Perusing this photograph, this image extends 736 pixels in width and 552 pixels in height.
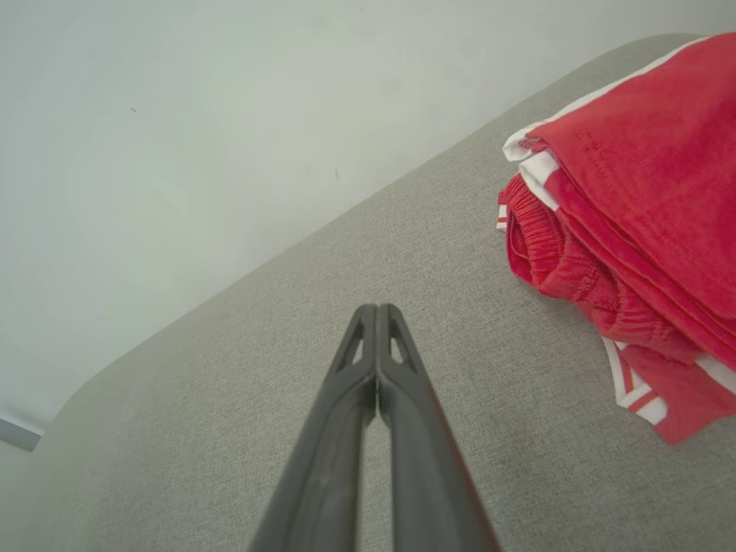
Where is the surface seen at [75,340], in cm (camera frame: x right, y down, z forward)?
(-60.5, 13.4, 80.1)

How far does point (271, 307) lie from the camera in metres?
0.387

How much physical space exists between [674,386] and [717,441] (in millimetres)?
26

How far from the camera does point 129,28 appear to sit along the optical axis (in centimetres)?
48.1

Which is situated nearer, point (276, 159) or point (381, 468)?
point (381, 468)

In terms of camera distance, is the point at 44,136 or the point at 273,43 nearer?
the point at 273,43

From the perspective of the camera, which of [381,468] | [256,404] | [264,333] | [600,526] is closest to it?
[600,526]

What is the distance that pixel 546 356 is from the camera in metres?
0.195

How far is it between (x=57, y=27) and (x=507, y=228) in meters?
0.615

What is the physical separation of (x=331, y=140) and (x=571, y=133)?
46.1 cm

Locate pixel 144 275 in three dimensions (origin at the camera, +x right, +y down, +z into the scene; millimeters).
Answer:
(-409, -1, 711)

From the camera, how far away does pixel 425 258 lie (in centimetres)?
29.8

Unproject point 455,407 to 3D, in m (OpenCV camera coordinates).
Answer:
(0.049, 0.073, 0.206)

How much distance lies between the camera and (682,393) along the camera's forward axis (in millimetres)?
145

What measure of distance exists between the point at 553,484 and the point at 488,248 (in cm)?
15.4

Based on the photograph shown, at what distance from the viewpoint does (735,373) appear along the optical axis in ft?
0.452

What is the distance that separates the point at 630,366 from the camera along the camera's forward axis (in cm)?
16.4

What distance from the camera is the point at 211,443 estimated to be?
301mm

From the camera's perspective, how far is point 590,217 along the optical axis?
0.152 meters

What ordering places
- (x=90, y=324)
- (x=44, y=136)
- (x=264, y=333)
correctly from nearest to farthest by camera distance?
(x=264, y=333) → (x=44, y=136) → (x=90, y=324)

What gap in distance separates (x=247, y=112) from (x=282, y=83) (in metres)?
0.066

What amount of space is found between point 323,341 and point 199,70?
1.427 feet

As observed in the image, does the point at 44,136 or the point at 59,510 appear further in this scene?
the point at 44,136
